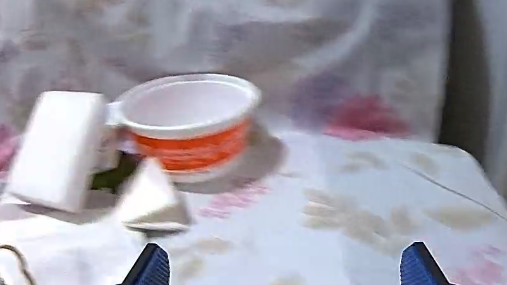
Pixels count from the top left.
By my estimate, the floral-covered seat is 31.2 cm from the camera.
The orange cup has a width of 11.8 cm.
Comparing the orange cup with the white box, the object at greater depth is the orange cup.
